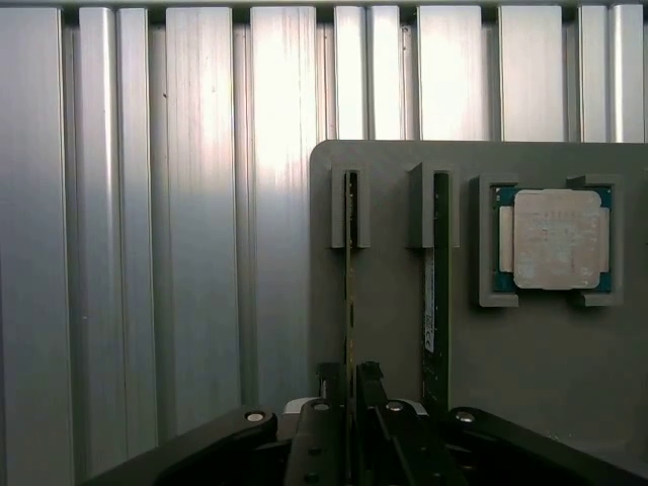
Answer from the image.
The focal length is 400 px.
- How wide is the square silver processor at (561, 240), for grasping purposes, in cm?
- Width-wise, the square silver processor at (561, 240) comes in at 4.3 cm.
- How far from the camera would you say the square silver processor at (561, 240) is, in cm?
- The distance from the camera to the square silver processor at (561, 240) is 17.0 cm.
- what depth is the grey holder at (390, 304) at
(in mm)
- The range from the camera to the grey holder at (390, 304) is 182 mm.
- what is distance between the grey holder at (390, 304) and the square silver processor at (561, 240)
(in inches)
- In the real scene, the grey holder at (390, 304) and the square silver processor at (561, 240) are separated by 3.1 in, point to point.
